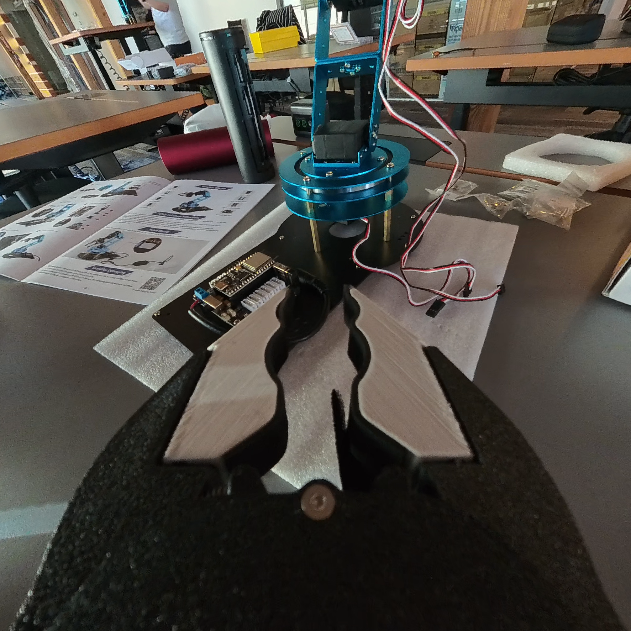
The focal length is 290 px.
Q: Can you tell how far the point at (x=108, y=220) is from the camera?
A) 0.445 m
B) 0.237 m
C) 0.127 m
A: A)
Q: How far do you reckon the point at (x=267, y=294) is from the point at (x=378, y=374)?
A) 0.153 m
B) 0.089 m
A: A)
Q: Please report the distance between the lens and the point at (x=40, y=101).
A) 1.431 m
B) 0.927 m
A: A)
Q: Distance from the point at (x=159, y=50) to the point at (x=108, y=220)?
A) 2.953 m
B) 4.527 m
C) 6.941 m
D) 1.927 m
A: A)
